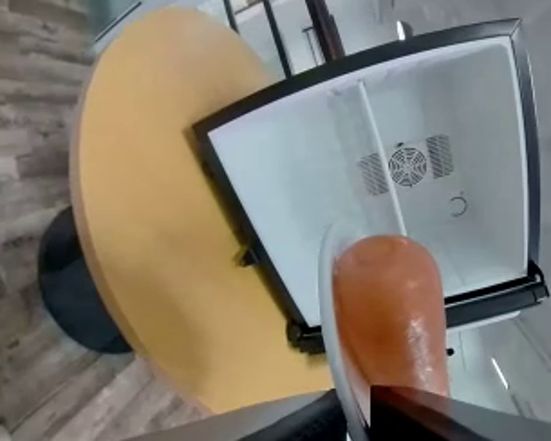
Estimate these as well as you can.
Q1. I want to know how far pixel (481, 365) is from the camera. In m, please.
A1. around 4.013 meters

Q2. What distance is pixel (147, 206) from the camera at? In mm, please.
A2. around 329 millimeters

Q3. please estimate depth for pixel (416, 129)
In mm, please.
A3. around 490 millimeters

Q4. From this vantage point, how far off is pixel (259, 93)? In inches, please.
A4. around 14.1 inches

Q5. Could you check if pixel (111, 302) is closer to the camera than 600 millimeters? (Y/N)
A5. Y

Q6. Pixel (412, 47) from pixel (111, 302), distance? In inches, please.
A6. around 17.0 inches

